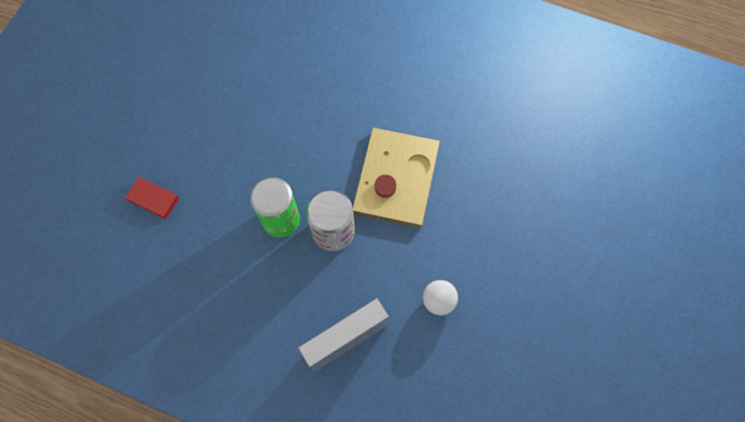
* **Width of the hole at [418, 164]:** 4 cm
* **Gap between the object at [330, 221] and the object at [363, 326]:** 12 cm
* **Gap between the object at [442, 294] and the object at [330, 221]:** 15 cm
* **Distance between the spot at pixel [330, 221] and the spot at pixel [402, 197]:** 17 cm
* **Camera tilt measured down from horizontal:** 71 degrees
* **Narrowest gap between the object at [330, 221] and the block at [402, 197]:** 1 cm
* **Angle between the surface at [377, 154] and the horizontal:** 0 degrees
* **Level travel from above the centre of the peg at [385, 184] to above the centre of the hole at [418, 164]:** 7 cm
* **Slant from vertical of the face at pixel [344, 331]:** 90 degrees
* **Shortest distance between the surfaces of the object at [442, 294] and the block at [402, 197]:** 10 cm
